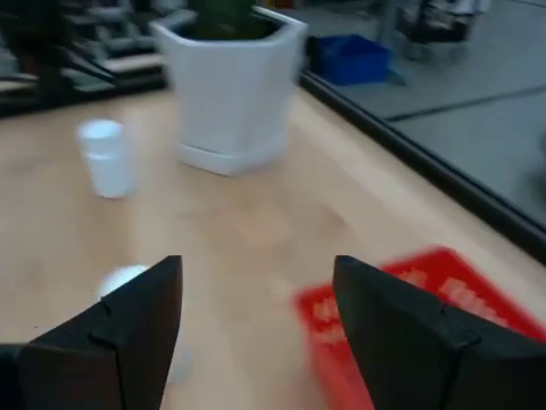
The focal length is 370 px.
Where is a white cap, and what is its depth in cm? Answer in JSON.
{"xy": [99, 131], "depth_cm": 34.6}
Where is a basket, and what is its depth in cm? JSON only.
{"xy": [436, 269], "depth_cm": 23.1}
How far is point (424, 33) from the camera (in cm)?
286.7
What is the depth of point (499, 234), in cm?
31.1
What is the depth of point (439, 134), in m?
2.012
